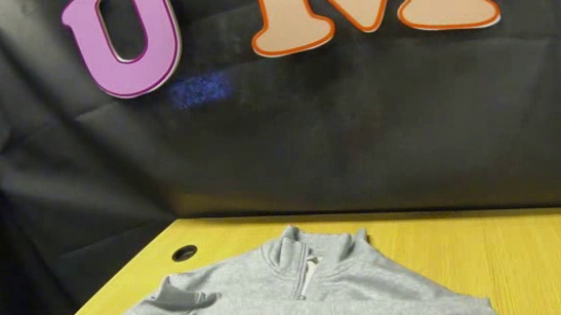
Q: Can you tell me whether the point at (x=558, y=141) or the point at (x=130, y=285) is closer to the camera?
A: the point at (x=558, y=141)
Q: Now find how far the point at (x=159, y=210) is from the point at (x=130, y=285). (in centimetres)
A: 21.4 centimeters
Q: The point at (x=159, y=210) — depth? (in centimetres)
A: 71.2 centimeters
